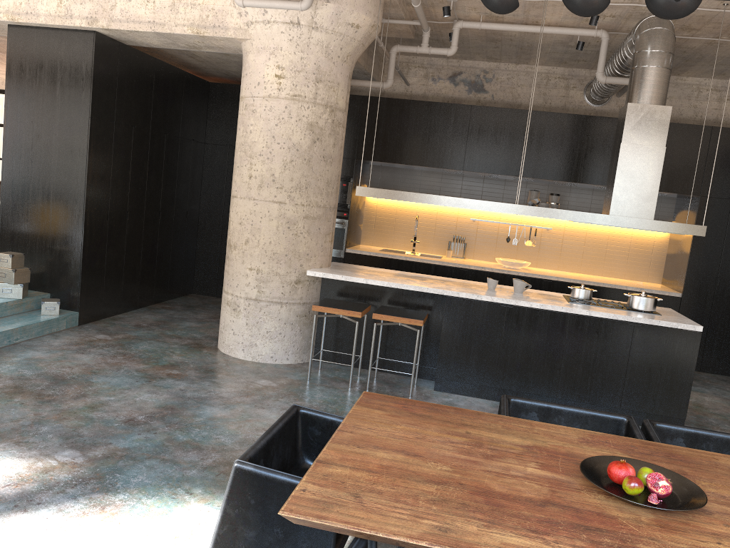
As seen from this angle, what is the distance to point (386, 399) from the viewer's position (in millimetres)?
3072

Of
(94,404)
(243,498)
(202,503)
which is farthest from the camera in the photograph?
(94,404)

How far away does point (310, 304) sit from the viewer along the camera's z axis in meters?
6.23

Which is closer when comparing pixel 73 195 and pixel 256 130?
pixel 256 130

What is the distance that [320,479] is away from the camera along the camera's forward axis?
2.15 meters

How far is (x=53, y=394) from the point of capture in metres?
4.67

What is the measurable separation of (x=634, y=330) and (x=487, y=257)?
3.99 metres

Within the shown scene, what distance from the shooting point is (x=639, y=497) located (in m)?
2.28

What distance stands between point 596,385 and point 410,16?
450 cm

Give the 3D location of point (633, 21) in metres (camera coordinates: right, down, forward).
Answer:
(2.77, -2.60, 6.53)

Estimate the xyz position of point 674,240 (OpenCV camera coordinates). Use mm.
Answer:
(4196, -459, 8563)

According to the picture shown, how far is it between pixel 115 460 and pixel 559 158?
251 inches

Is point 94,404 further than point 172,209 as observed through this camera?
No

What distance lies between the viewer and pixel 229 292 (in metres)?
6.24

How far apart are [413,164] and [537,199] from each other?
1869 millimetres

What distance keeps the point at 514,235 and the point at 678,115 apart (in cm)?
271

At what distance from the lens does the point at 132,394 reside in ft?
15.9

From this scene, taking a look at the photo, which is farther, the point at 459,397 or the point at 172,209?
the point at 172,209

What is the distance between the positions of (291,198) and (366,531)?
14.4 ft

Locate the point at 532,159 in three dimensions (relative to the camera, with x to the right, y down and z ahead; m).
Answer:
(2.14, -1.47, 8.11)

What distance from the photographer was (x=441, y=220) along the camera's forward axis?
30.9 feet

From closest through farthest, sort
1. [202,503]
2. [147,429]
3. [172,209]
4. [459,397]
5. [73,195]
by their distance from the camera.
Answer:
[202,503] < [147,429] < [459,397] < [73,195] < [172,209]

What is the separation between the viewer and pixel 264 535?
7.38 ft
